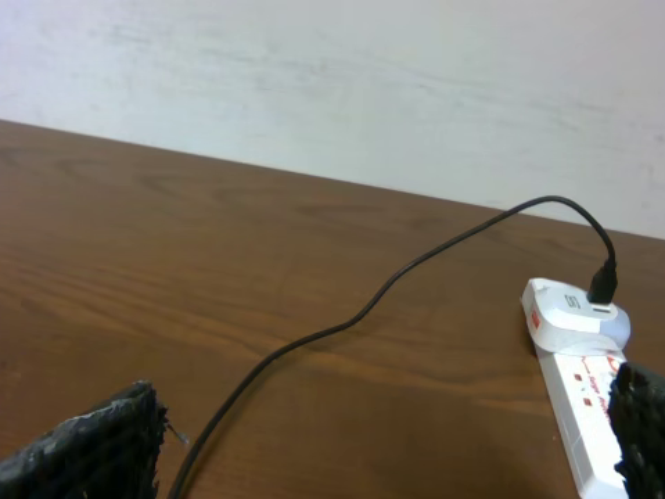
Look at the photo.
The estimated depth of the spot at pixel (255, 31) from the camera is 554 millimetres.
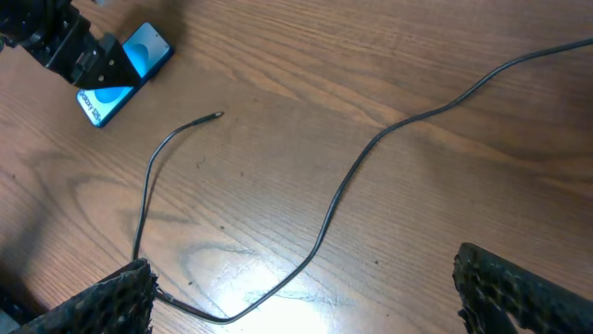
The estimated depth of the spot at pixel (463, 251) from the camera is 91 millimetres.
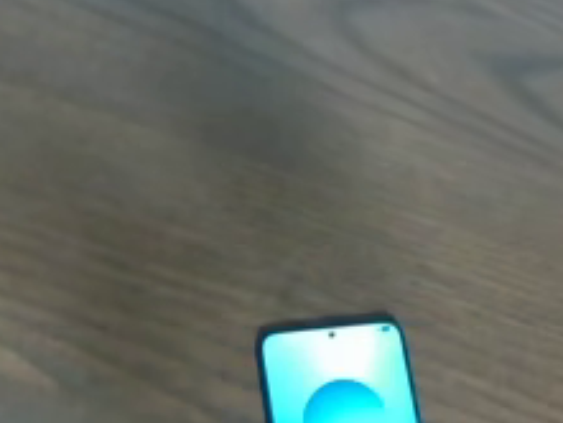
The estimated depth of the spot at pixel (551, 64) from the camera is 518 millimetres.
